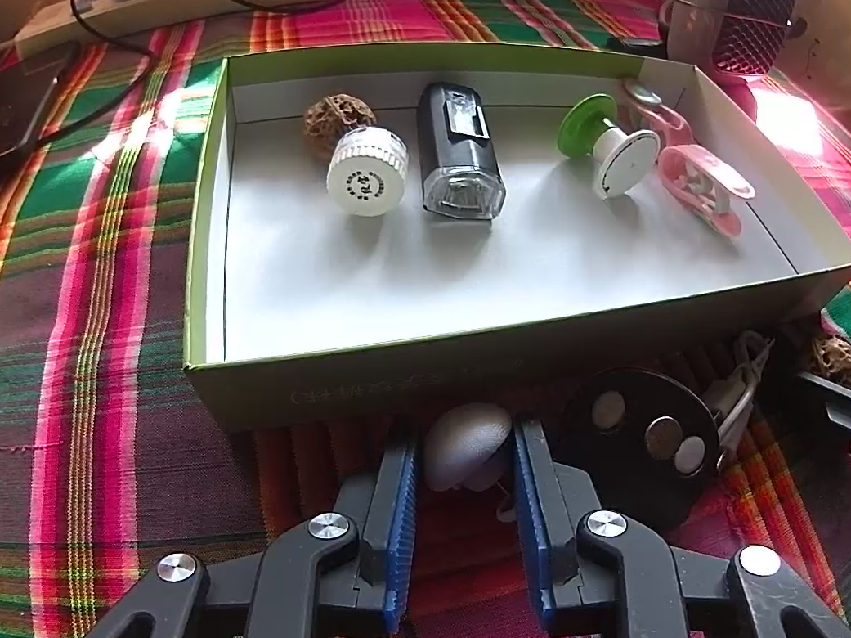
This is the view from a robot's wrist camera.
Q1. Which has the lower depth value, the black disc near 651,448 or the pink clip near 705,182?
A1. black disc

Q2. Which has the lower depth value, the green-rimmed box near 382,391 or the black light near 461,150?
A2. green-rimmed box

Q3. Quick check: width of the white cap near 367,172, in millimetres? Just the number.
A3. 26

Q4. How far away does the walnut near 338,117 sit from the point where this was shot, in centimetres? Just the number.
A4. 17.3

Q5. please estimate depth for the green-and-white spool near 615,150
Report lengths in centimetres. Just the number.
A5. 18.1

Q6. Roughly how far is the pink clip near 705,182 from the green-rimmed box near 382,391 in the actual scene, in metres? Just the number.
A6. 0.165

